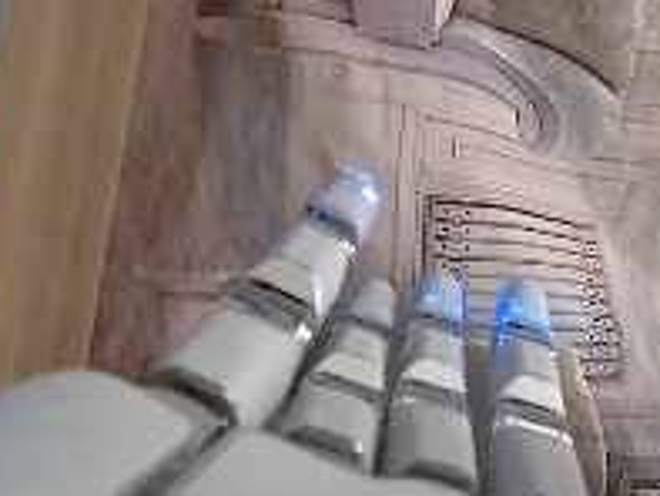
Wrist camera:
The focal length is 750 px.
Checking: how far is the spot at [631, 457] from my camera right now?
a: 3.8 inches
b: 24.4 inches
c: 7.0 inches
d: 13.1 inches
b
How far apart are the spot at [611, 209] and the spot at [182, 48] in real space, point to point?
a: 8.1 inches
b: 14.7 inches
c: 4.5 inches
b
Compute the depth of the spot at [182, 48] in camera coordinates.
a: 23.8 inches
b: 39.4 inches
a
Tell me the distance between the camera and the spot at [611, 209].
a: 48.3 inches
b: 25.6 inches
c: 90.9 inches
b
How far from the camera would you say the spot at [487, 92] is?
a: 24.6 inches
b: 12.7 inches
a
